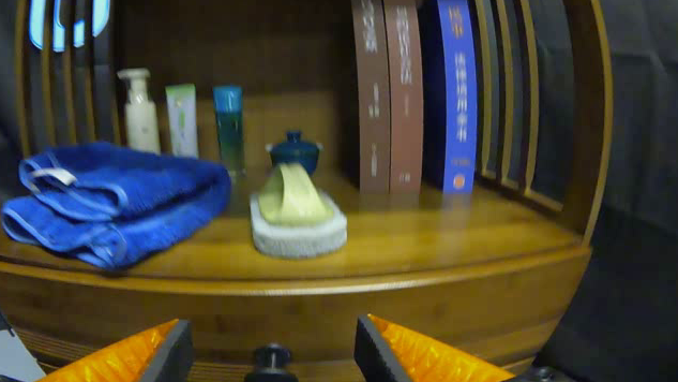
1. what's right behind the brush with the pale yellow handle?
a small dark teal lidded pot
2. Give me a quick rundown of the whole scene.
A curved wooden shelf unit with slatted sides holds a folded blue towel on the left, with a pump bottle, a tube and a teal bottle standing behind it. A brush with a pale yellow handle sits in the middle near a small dark pot, and two brown books and a blue one stand on the right. Two orange gripper fingers show at the bottom, with a dark round knob on the wood between them.
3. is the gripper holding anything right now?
no, the jaws are open and empty
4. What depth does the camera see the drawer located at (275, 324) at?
8.6 inches
